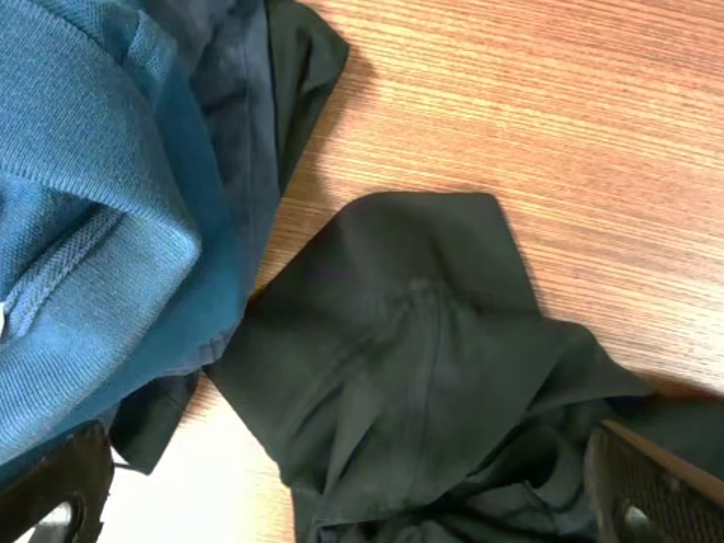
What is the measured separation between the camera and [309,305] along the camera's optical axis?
0.258m

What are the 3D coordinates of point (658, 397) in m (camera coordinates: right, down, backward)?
(0.162, 0.069, -0.268)

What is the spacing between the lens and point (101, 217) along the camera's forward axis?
0.156m

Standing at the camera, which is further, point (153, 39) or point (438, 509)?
point (438, 509)

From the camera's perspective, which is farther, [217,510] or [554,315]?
[217,510]

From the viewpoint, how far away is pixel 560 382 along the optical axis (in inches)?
9.69

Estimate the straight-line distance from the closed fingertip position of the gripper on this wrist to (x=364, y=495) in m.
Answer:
0.160

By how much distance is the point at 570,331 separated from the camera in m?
0.249

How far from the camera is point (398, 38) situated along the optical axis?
0.247 metres

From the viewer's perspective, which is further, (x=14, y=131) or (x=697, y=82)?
(x=697, y=82)

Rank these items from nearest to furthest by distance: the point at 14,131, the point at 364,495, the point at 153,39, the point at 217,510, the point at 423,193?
the point at 14,131
the point at 153,39
the point at 364,495
the point at 423,193
the point at 217,510

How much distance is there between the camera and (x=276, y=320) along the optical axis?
26.0cm

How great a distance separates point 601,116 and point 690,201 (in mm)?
64

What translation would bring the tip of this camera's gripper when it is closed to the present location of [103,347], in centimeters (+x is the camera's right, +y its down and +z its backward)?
(-8.5, -0.8, -6.9)

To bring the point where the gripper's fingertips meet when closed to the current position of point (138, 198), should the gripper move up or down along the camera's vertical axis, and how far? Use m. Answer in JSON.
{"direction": "up", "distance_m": 0.056}

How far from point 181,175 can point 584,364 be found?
0.686 feet

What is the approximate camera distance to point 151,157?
0.151 m

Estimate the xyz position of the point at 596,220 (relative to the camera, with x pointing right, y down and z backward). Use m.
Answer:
(0.122, -0.026, -0.256)

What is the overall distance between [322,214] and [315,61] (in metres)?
0.077

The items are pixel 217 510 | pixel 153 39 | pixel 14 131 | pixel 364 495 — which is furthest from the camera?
pixel 217 510

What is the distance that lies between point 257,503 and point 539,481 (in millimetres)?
159

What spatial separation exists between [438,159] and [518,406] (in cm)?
13.0

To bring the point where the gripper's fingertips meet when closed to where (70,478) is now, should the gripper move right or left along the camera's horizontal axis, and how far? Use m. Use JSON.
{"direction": "left", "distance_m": 0.046}

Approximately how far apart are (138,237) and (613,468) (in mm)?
148

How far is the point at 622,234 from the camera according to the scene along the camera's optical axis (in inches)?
10.12

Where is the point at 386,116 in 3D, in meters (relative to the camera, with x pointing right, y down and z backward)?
(0.013, -0.079, -0.252)

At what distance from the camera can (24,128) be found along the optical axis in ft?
0.435
